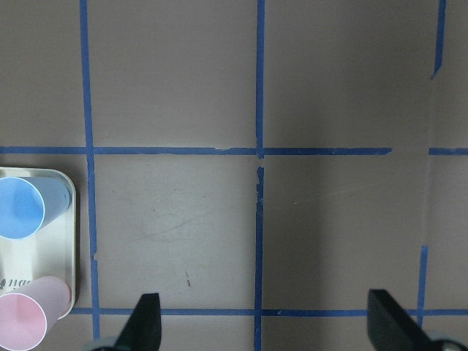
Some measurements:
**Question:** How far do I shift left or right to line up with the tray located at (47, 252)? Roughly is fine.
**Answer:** My estimate is 0.29 m left.

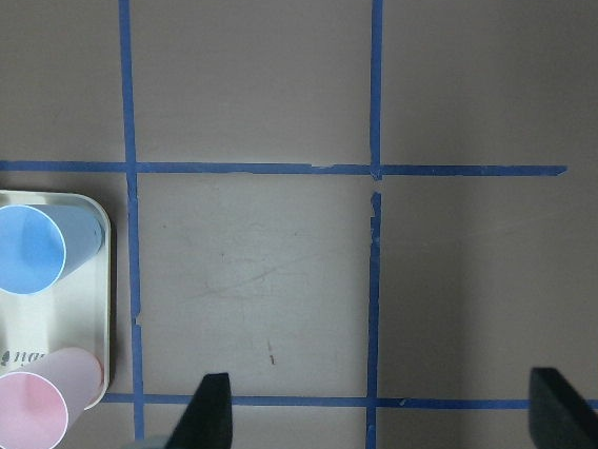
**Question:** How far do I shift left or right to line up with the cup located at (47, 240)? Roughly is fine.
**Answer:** My estimate is 0.29 m left.

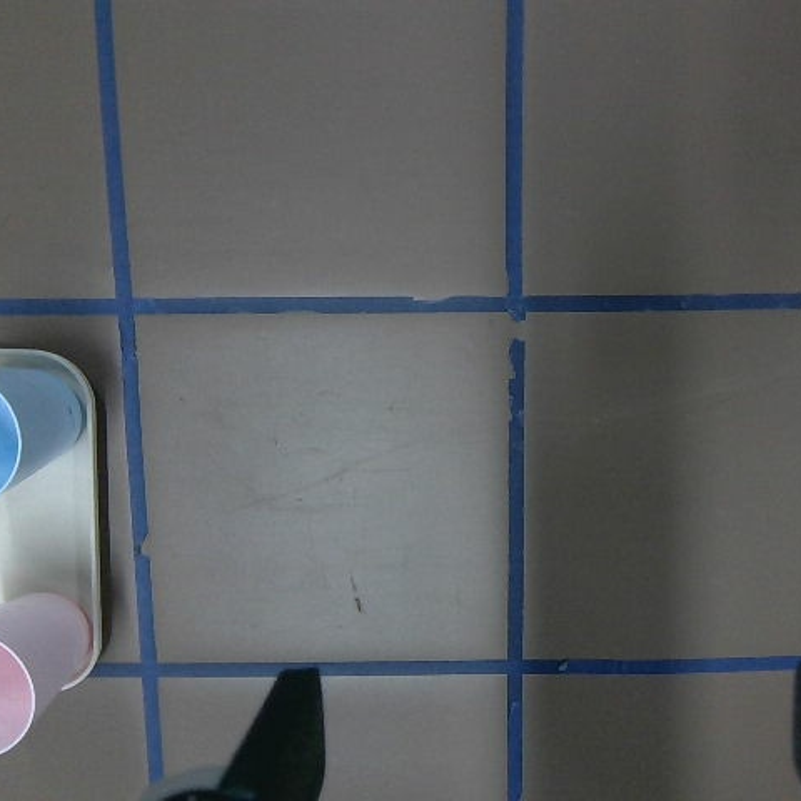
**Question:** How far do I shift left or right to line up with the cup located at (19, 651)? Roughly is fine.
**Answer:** My estimate is 0.28 m left.

